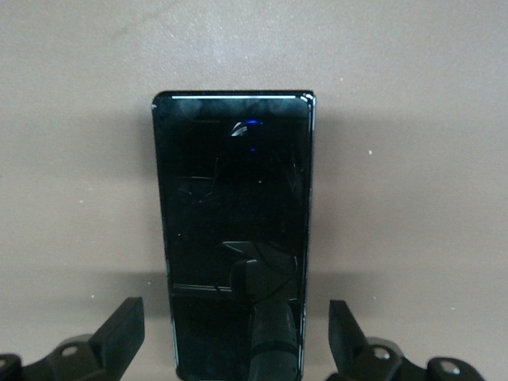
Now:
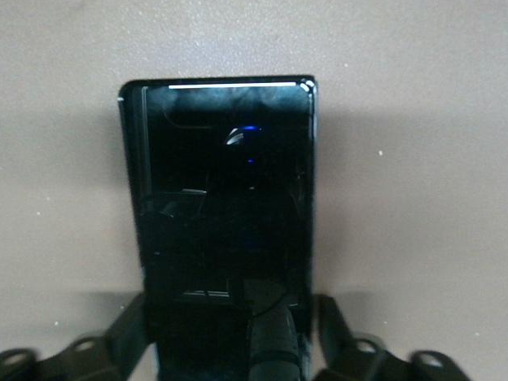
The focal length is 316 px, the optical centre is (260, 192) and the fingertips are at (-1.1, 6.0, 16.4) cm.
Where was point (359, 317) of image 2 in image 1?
[350, 293]
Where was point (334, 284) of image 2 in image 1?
[328, 265]
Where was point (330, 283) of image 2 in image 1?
[324, 264]
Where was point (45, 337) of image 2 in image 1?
[80, 309]
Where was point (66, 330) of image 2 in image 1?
[100, 303]
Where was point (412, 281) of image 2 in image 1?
[401, 263]
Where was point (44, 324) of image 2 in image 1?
[80, 298]
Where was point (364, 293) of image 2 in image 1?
[355, 273]
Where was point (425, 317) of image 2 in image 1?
[410, 293]
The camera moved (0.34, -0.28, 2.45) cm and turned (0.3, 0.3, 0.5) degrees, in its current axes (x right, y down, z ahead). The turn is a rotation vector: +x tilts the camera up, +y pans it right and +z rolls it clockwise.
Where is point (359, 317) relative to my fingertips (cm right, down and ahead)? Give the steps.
Match in image 1: (350, 293)
Lens distortion: small
Without the rotation = (350, 293) rotated by (-0.3, -0.3, -0.5) degrees = (349, 294)
Parallax in y = 294 - 317 = -23 px
Pixels from centre = 294 - 192 = 102 px
Depth = (focal length * move down - pixels from centre * move ahead) / parallax = (316 * (-0.28) - 102 * 2.45) / (-23) = (-88.48 - 249.9) / (-23) = -338.38 / (-23) = 14.7 cm
Right of the camera = (x - centre x) * depth / focal length = (359 - 260) * 14.7 / 316 = 4.6 cm
Down from the camera = (y - centre y) * depth / focal length = (317 - 192) * 14.7 / 316 = 5.8 cm
From the fingertips = (right, down, depth) - fingertips = (4.6, 5.8, 14.7) - (-1.1, 6.0, 16.4) = (5.7, -0.2, -1.7) cm
Between the fingers? no
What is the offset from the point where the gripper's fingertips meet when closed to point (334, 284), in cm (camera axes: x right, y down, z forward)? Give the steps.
Match in image 1: (328, 265)
Lens distortion: small
Without the rotation = (328, 265) rotated by (-0.3, -0.3, -0.5) degrees = (327, 266)
Parallax in y = 266 - 284 = -18 px
Pixels from centre = 266 - 192 = 74 px
Depth = (focal length * move down - pixels from centre * move ahead) / parallax = (316 * (-0.28) - 74 * 2.45) / (-18) = (-88.48 - 181.3) / (-18) = -269.78 / (-18) = 15.0 cm
Right of the camera = (x - centre x) * depth / focal length = (334 - 260) * 15.0 / 316 = 3.5 cm
Down from the camera = (y - centre y) * depth / focal length = (284 - 192) * 15.0 / 316 = 4.4 cm
From the fingertips = (right, down, depth) - fingertips = (3.5, 4.4, 15.0) - (-1.1, 6.0, 16.4) = (4.6, -1.6, -1.4) cm
Between the fingers? maybe
